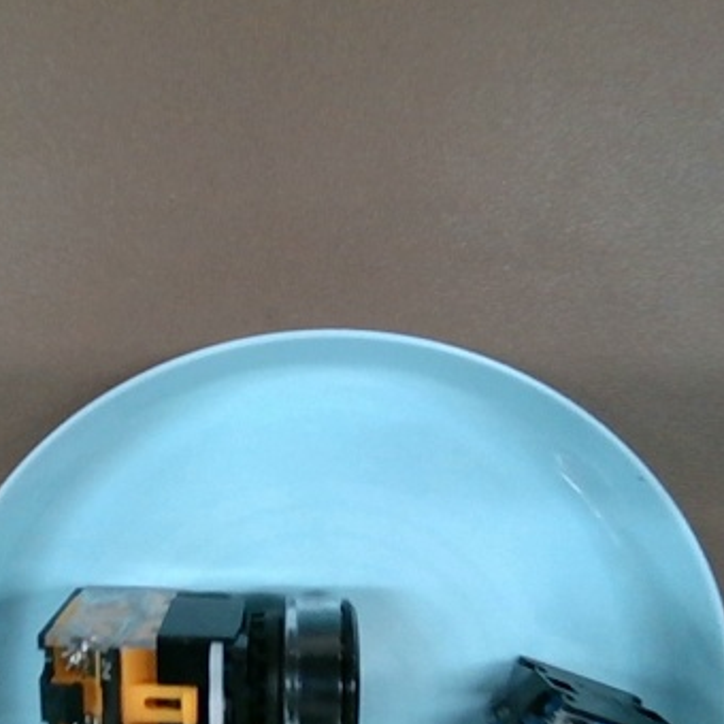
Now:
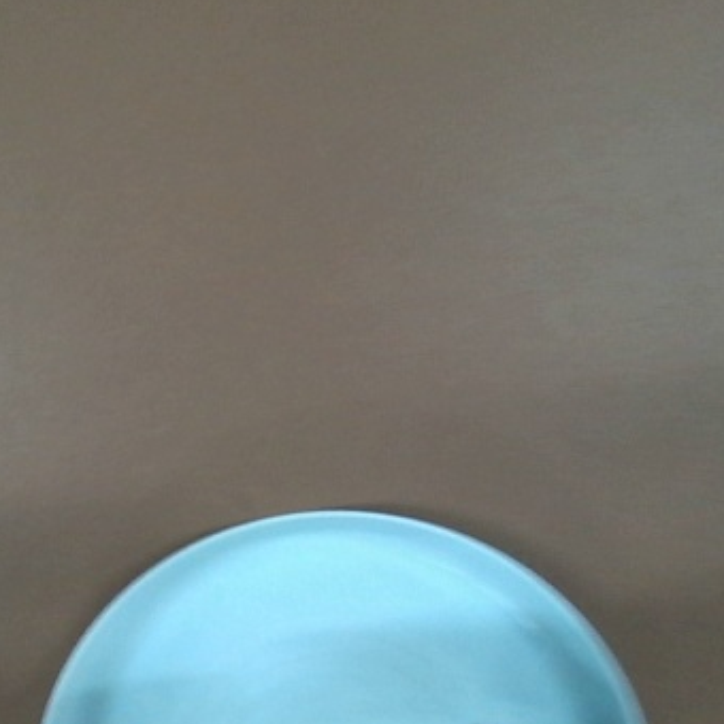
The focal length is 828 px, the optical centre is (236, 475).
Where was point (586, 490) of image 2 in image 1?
[718, 372]
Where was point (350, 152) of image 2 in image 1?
out of view
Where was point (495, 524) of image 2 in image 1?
[591, 398]
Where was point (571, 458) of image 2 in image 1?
[709, 326]
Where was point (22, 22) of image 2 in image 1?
out of view
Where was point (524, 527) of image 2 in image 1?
[629, 407]
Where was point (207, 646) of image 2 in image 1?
[186, 502]
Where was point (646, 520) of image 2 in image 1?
out of view
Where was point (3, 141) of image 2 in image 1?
out of view
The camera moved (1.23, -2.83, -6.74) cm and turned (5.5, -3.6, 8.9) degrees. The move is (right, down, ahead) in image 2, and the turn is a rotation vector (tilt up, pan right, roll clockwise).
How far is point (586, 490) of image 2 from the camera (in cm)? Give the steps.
Same point in image 1: (718, 372)
Lens distortion: small
Corrected for the turn = (718, 372) rotated by (-5.5, 3.6, -8.9) degrees = (767, 370)
Parallax in x = 767 - 586 = 181 px
Pixels from centre = 767 - 236 = 531 px
Depth = (focal length × move right - pixels from centre × move ahead) / parallax = (828 × 1.23 - 531 × (-6.74)) / 181 = (1018.44 - (-3578.94)) / 181 = 4597.38 / 181 = 25.4 cm
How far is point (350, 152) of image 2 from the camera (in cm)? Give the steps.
Same point in image 1: out of view, so can't triangulate
Estimated depth ≈ 24.6 cm
